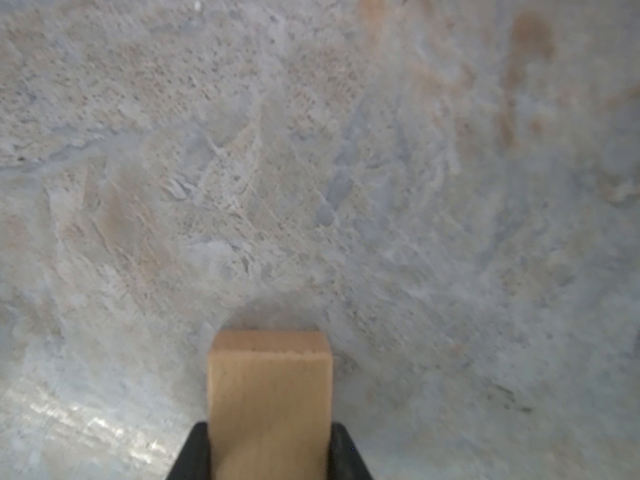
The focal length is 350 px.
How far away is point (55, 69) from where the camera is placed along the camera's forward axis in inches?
3.21

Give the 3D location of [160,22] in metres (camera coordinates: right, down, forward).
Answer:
(-0.040, -0.050, 0.084)

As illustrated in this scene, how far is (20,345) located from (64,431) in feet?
0.087

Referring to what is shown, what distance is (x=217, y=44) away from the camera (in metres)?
0.086

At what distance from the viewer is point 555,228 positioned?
10.3 cm

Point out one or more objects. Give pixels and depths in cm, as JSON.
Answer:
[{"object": "pale wooden block", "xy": [270, 391], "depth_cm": 8.3}]

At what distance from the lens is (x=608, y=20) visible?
9.7 centimetres

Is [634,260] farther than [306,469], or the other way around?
[634,260]

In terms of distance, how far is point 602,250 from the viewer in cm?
10.5

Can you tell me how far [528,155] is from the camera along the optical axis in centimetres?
9.9

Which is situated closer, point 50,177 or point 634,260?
point 50,177

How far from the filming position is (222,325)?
0.311 ft

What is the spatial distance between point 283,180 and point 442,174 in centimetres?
4.2

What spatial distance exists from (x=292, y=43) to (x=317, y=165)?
0.029 m

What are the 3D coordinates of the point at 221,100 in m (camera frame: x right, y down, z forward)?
(-0.025, -0.033, 0.088)

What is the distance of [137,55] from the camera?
3.30 inches

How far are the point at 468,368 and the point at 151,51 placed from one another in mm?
115
